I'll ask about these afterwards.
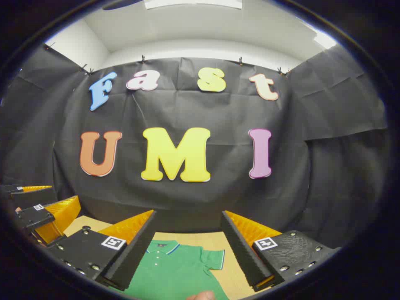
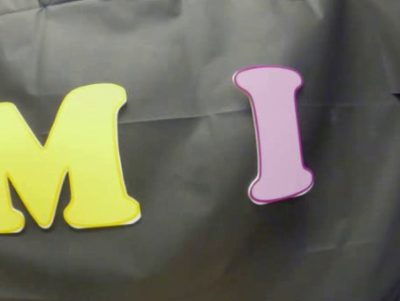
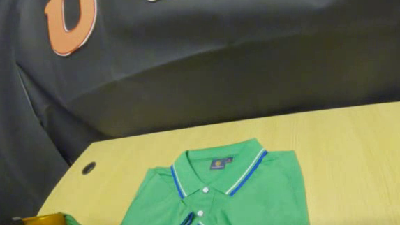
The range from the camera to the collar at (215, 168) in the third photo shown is 364 mm.
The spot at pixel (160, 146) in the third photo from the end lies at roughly 672 mm from the camera.
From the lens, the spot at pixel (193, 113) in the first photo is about 752 mm away.
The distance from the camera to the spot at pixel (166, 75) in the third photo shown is 493 mm.
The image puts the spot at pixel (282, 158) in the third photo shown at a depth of 323 mm.
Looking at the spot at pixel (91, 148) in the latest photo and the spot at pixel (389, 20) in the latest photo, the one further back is the spot at pixel (91, 148) in the latest photo.
